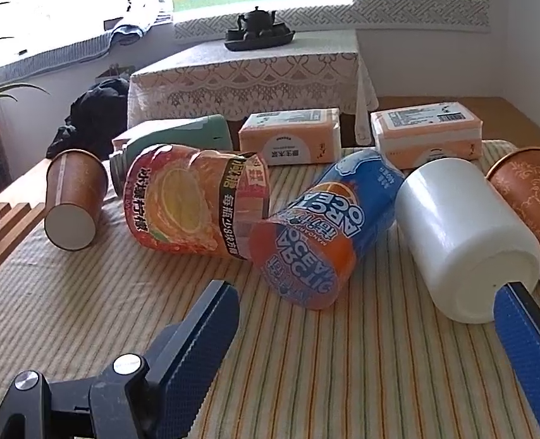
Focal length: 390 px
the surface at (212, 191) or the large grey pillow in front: no large grey pillow in view
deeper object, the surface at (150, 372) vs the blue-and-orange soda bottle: the blue-and-orange soda bottle
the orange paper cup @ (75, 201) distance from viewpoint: 32.8cm
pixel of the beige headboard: not visible
